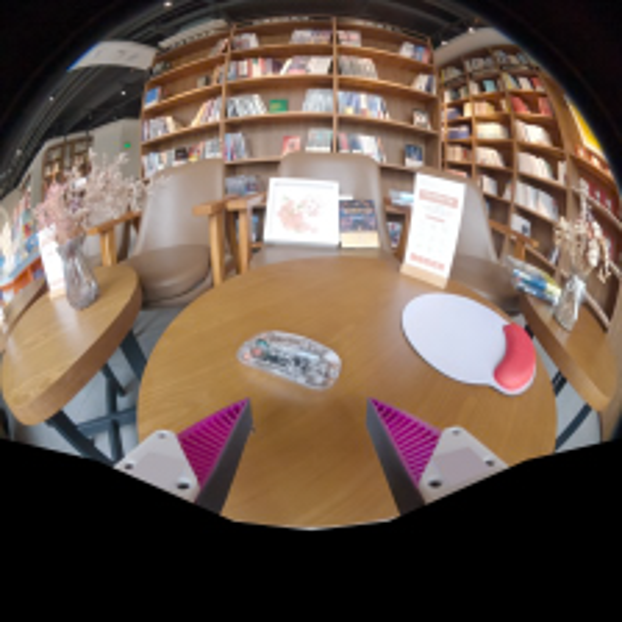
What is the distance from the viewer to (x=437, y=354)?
28.7 centimetres

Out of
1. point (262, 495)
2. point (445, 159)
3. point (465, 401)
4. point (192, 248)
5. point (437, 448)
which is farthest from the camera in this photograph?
point (445, 159)

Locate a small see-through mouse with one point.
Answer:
(290, 356)

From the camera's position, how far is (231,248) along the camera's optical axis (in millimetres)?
1199

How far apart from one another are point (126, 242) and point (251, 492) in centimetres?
140.7

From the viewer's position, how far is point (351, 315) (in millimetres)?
362

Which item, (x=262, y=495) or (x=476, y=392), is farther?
(x=476, y=392)

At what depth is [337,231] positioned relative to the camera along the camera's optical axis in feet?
3.076

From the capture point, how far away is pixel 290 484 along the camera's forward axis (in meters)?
0.155

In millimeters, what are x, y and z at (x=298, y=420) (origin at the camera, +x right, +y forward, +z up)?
(-12, 211, -103)

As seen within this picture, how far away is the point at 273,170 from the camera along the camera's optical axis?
6.179 ft

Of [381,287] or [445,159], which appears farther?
[445,159]

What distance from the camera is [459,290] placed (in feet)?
1.477

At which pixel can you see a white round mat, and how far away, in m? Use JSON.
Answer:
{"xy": [454, 337], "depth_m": 0.315}

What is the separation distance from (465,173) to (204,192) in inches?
132.89

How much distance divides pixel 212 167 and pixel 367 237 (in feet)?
2.588

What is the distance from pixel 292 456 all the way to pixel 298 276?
0.345 meters

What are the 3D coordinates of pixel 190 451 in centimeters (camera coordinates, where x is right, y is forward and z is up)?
(-5.4, 8.5, -6.3)

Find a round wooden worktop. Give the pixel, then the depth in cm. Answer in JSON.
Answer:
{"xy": [306, 404], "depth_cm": 22.7}

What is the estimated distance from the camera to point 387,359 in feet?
0.926
